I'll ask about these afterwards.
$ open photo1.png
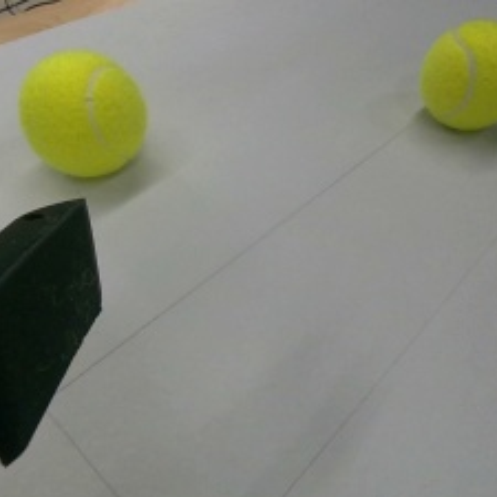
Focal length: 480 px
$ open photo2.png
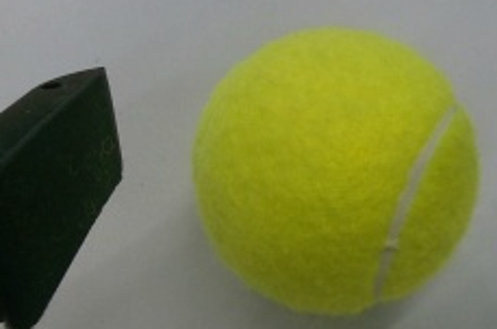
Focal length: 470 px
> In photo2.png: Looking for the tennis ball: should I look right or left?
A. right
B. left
A. right
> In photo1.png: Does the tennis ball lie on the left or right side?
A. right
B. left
B. left
